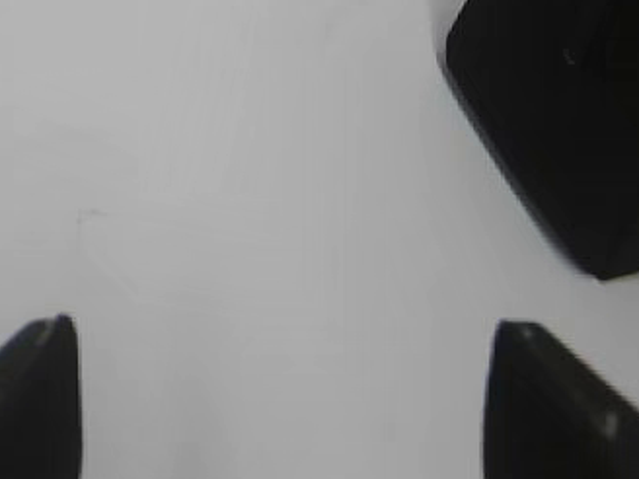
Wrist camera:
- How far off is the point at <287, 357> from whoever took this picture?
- 0.390 m
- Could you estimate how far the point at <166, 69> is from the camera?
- 0.481 m
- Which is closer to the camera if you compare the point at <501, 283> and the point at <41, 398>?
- the point at <41, 398>
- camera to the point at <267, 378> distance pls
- 0.383 m
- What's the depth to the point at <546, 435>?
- 0.100 m
